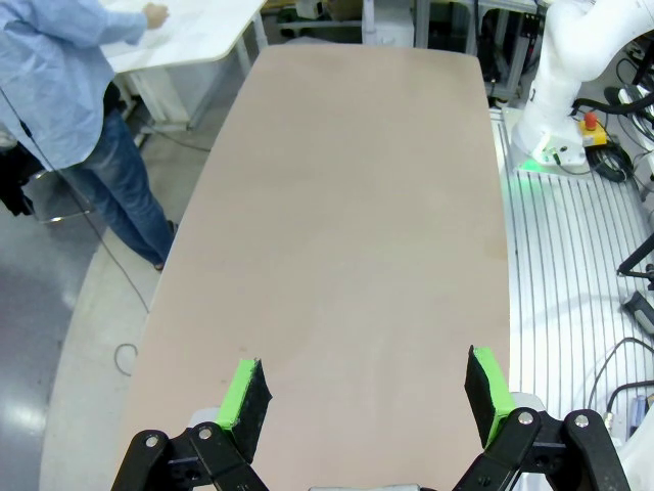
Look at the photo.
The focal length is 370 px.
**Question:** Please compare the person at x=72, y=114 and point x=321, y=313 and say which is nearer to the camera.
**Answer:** point x=321, y=313

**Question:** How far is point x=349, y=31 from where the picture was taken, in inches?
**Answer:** around 93.8in

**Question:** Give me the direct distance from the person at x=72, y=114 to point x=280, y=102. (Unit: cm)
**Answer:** around 57.7cm

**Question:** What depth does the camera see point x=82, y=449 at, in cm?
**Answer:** around 127.2cm

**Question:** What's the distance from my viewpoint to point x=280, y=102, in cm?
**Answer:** around 82.4cm

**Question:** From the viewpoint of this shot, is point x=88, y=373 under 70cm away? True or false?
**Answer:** false

